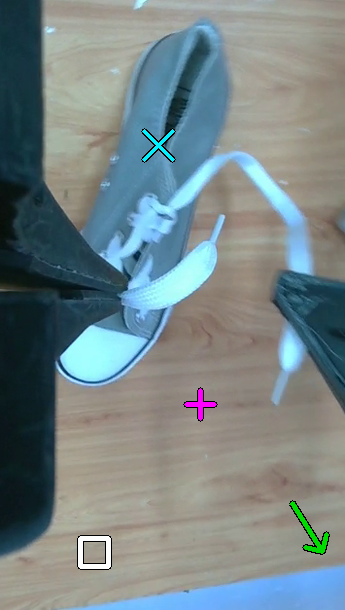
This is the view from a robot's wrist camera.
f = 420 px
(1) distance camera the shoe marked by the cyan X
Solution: approximately 245 millimeters
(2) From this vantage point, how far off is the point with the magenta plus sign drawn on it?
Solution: approximately 395 millimeters
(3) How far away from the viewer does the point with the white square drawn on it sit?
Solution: approximately 445 millimeters
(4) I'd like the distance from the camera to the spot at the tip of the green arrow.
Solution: approximately 505 millimeters
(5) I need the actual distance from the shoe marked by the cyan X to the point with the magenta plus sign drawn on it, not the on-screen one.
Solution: approximately 243 millimeters
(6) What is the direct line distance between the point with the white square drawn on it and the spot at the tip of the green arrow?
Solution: approximately 277 millimeters
